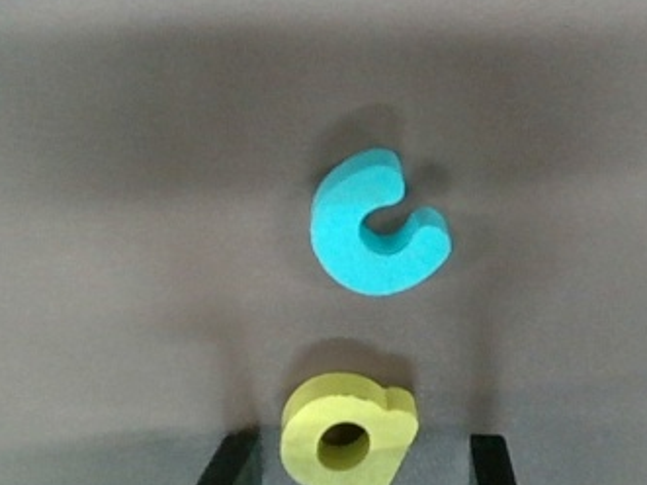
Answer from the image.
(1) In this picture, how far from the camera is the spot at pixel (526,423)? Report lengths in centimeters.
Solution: 15.8 centimeters
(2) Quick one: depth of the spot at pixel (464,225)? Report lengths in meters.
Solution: 0.138 meters
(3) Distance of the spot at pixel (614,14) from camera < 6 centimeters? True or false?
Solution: false
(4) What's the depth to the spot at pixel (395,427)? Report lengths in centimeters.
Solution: 15.3 centimeters
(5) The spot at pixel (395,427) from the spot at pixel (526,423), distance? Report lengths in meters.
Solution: 0.029 meters
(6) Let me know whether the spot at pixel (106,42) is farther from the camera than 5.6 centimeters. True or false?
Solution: true
